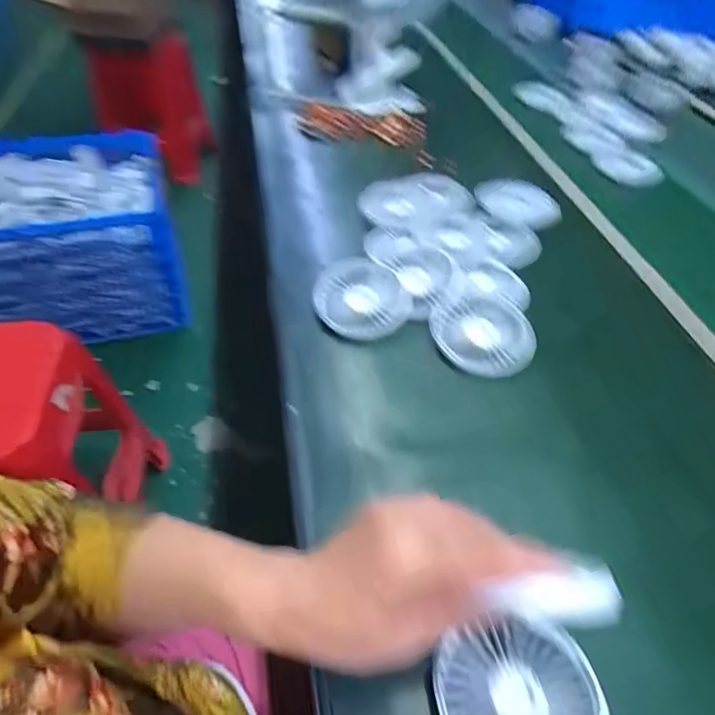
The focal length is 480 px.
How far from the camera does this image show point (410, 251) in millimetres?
530

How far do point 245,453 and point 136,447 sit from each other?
0.791 ft

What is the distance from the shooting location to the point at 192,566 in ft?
0.898

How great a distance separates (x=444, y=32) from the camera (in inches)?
43.55

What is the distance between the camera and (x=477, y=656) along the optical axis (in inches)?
11.10

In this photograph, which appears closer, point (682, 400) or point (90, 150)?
point (682, 400)

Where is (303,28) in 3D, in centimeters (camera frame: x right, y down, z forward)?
(-11.1, -67.8, 99.5)

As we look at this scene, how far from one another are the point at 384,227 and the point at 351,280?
0.394 ft

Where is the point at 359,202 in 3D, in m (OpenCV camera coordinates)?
(0.003, -0.191, 0.593)

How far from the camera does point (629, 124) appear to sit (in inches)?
33.91

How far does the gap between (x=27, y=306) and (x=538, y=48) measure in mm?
1538

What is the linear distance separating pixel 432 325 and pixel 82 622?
34.7 centimetres

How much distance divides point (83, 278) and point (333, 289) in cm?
95.8

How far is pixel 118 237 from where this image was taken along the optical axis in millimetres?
1125

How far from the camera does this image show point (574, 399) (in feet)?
1.319

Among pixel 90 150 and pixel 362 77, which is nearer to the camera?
pixel 362 77

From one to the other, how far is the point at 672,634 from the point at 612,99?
34.73 inches

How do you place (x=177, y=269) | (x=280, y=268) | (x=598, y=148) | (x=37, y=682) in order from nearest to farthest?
(x=37, y=682)
(x=280, y=268)
(x=598, y=148)
(x=177, y=269)

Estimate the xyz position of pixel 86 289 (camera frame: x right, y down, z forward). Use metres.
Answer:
(-0.677, -0.170, 1.207)

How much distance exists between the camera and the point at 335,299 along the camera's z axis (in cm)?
48.4

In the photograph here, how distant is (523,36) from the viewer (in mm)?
1389

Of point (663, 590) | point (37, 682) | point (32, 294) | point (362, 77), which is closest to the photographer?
point (37, 682)

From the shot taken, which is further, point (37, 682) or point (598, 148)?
point (598, 148)
